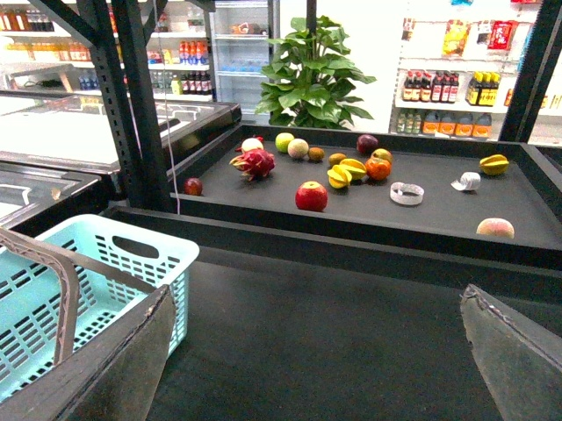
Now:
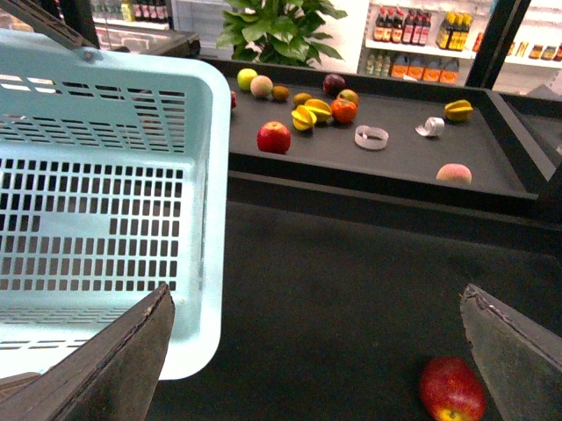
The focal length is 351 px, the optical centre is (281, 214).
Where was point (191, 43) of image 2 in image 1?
[233, 112]
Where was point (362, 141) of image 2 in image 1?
[397, 197]
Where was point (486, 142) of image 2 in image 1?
[526, 195]
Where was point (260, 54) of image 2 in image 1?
[295, 118]
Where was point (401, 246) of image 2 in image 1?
[444, 302]
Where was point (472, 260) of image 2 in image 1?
hidden
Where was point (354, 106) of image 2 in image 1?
[388, 164]
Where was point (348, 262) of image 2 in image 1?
[389, 319]
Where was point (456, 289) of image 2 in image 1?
hidden
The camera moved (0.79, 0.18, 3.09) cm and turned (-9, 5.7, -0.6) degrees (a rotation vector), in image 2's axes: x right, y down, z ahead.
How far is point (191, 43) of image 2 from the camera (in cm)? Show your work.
In image 1: (233, 112)
Lens distortion: small
Without the rotation = (233, 112) rotated by (9, -5.7, 0.6) degrees = (194, 45)
Parallax in x = 194 − 191 = 3 px, too small to triangulate
Depth ≈ 137.8 cm
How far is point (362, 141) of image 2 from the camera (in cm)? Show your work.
In image 1: (397, 197)
Lens distortion: small
Without the rotation = (397, 197) rotated by (9, -5.7, 0.6) degrees = (362, 143)
Parallax in y = 143 − 141 = 2 px, too small to triangulate
Depth ≈ 103.5 cm
